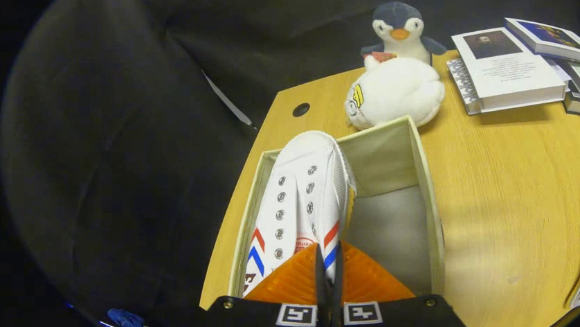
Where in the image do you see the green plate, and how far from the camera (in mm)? not in the image
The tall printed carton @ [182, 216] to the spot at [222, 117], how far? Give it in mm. not in this picture
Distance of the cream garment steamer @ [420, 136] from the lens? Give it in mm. not visible
how far away is the spot at [398, 290] from the camera in this shot
Give it in mm. roughly 80 millimetres
